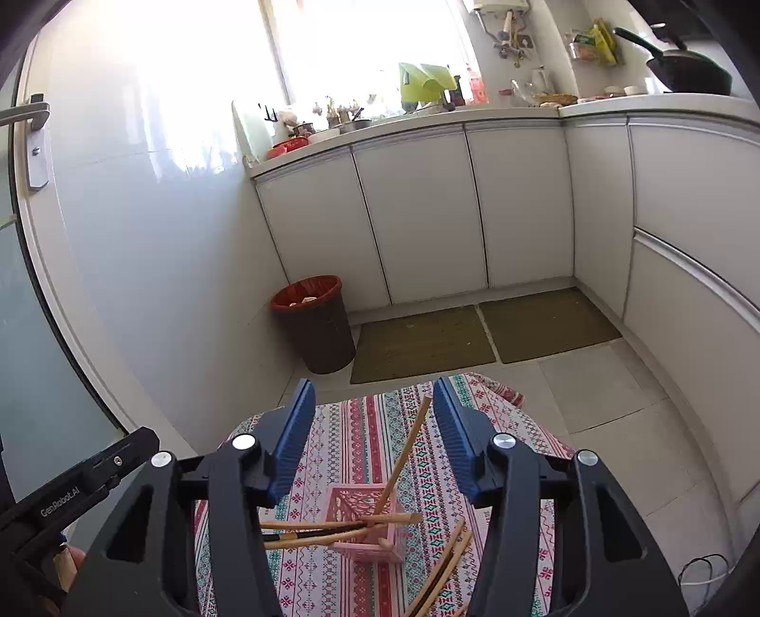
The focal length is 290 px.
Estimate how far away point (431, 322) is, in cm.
117.5
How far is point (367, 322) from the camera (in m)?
1.275
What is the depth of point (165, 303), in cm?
55.6
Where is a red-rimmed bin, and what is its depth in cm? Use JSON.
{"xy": [318, 328], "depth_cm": 96.5}
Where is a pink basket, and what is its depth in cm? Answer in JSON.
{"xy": [349, 502], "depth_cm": 28.1}
